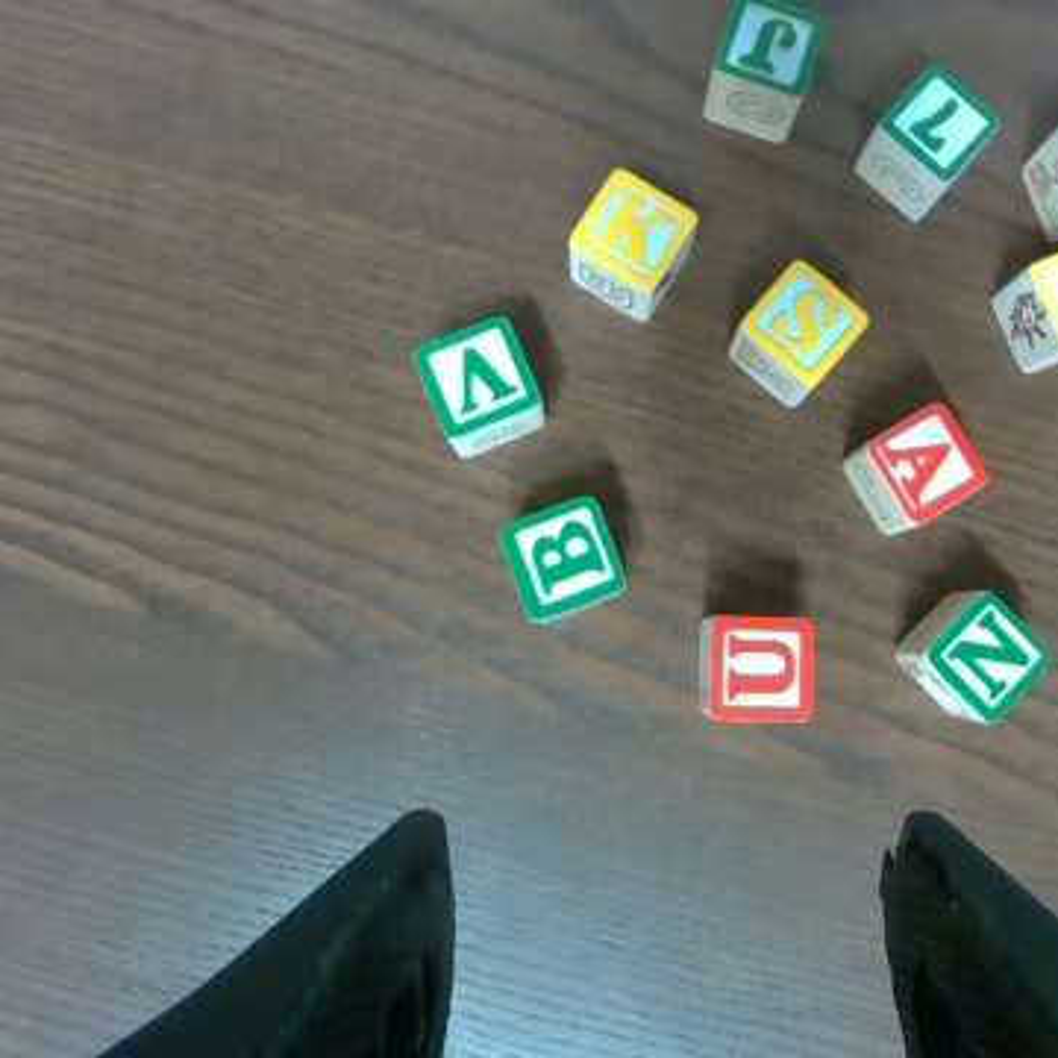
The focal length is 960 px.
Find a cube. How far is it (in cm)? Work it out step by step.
Position in the image: (633, 239)
Edge pixels: (586, 217), (678, 274)
Size in pixels = √((678 − 586)² + (274 − 217)²) = 108 px
Real size ≈ 3.3 cm
Depth = focal length × real size ÷ size in pixels = 960 × 3.3 ÷ 108 = 29.3 cm
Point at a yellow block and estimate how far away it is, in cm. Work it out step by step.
Position in the image: (809, 321)
Edge pixels: (767, 291), (844, 355)
Size in pixels = √((844 − 767)² + (355 − 291)²) = 100 px
Real size ≈ 3.1 cm
Depth = focal length × real size ÷ size in pixels = 960 × 3.1 ÷ 100 = 29.8 cm
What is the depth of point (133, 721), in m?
0.293
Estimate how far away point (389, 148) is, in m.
0.319
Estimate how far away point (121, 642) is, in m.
0.296
